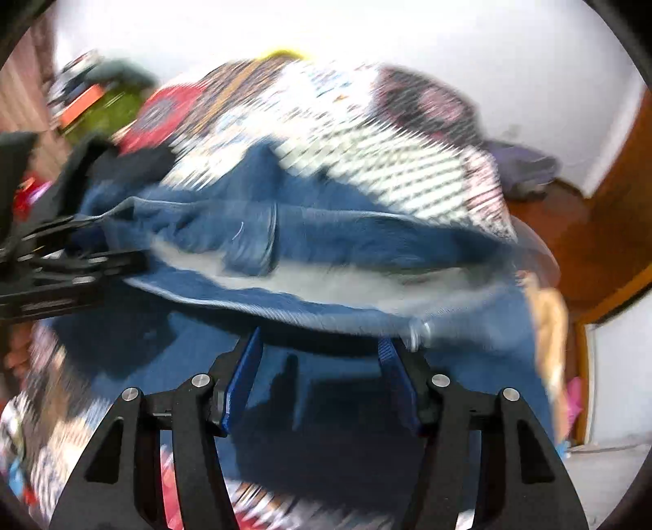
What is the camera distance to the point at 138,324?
185mm

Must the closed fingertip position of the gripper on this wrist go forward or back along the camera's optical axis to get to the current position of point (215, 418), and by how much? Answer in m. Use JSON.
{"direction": "back", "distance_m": 0.066}

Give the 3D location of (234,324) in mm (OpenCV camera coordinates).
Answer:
(-66, 43, 188)

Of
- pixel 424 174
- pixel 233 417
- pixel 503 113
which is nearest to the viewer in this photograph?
pixel 233 417

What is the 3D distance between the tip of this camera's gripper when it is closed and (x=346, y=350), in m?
0.053

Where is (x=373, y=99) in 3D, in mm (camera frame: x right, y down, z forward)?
(105, -319, 382)

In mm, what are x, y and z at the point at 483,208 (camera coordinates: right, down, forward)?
(251, -95, 313)

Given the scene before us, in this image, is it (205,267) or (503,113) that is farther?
(503,113)

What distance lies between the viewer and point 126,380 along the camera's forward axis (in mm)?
158

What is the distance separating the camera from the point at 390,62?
84.5 cm

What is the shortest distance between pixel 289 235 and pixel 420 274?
113mm

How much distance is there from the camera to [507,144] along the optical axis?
2.924 ft

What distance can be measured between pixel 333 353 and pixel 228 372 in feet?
0.341

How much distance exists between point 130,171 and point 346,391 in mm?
355

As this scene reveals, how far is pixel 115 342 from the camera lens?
17.4cm

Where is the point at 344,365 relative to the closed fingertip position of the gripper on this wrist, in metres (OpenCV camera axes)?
(0.018, 0.030, 0.038)

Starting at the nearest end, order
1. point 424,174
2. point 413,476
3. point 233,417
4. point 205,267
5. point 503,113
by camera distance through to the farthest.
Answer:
point 233,417, point 413,476, point 205,267, point 424,174, point 503,113

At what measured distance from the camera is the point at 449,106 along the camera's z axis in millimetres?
390

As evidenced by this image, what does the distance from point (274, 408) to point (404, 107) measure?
50.3 centimetres

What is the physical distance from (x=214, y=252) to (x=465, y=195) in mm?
348

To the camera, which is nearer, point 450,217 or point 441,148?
point 450,217

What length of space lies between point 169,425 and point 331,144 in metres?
0.377

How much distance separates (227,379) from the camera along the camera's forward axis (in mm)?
79

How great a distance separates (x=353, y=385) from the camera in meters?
0.158

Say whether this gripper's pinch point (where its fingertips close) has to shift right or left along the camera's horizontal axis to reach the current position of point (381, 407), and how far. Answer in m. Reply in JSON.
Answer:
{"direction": "right", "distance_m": 0.041}

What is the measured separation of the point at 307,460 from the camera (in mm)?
129

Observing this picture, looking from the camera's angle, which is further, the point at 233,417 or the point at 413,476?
the point at 413,476
